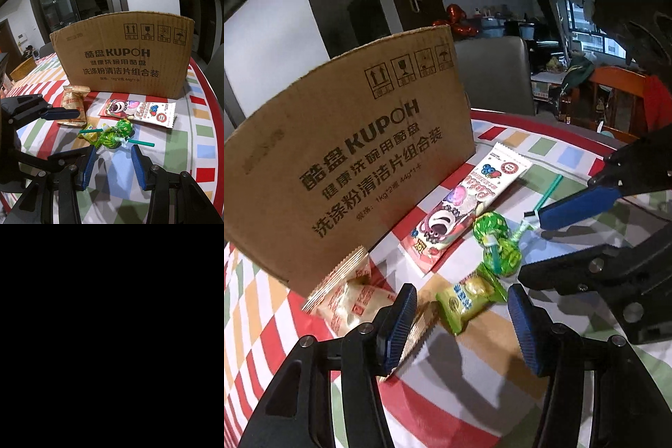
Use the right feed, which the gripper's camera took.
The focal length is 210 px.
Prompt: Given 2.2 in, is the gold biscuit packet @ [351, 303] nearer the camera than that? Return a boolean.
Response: False

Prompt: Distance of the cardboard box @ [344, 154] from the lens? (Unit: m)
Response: 0.124 m

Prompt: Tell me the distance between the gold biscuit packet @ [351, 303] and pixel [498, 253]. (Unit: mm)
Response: 94 mm

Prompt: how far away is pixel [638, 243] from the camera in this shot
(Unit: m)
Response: 0.120 m

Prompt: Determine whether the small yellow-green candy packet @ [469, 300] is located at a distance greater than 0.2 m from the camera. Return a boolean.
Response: False

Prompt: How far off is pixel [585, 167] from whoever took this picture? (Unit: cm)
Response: 18.6 cm

